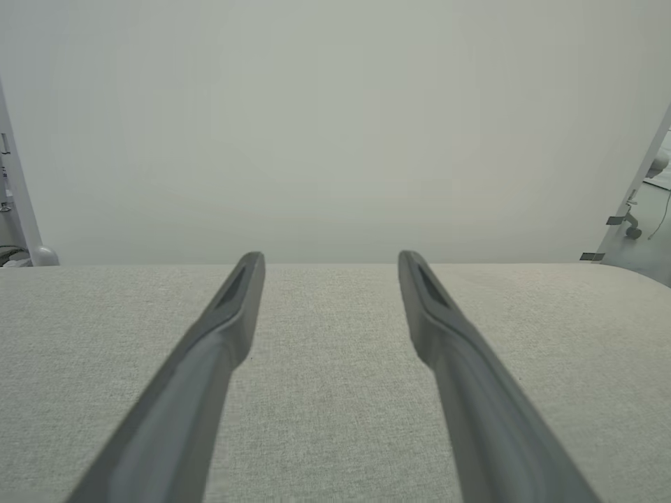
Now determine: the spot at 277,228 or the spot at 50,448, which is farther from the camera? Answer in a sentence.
The spot at 277,228 is deeper.
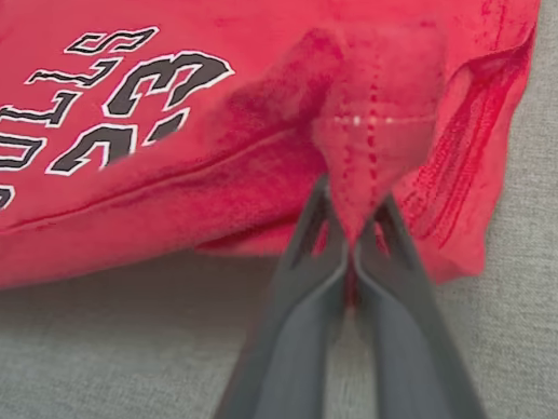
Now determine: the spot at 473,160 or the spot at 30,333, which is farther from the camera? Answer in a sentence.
The spot at 30,333 is deeper.
